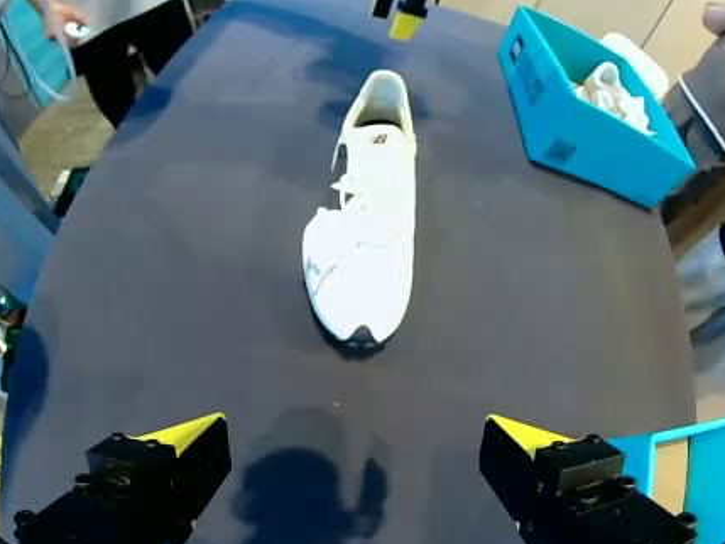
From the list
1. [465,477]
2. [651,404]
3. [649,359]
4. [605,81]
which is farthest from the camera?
[605,81]

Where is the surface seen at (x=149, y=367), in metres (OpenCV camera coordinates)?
(-0.211, 0.092, 0.299)

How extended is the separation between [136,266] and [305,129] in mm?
280

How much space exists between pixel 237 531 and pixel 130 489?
271 mm

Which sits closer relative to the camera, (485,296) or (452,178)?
(485,296)

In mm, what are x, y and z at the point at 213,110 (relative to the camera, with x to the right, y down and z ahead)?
(-218, -242, 456)

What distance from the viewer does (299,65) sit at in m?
0.527

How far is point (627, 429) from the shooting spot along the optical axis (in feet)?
1.085

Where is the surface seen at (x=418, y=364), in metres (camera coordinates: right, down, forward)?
(0.055, 0.090, 0.339)

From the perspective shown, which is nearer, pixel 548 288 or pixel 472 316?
pixel 472 316

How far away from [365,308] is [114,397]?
270 mm

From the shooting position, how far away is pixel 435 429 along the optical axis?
0.313 meters

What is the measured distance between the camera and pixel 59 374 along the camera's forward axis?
0.897 feet

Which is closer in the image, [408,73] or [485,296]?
[485,296]

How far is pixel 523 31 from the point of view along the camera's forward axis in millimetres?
514

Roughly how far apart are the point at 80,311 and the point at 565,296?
58.2 centimetres

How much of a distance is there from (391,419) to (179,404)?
0.665 feet

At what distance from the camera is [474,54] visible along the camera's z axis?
0.626 metres

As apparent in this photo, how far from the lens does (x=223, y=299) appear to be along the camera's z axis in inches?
13.40

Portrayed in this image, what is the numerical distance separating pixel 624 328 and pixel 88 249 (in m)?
0.707

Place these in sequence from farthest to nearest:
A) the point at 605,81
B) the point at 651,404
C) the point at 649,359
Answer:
1. the point at 605,81
2. the point at 649,359
3. the point at 651,404

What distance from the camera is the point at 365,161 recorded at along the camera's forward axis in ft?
1.065

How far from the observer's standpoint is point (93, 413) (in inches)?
10.49
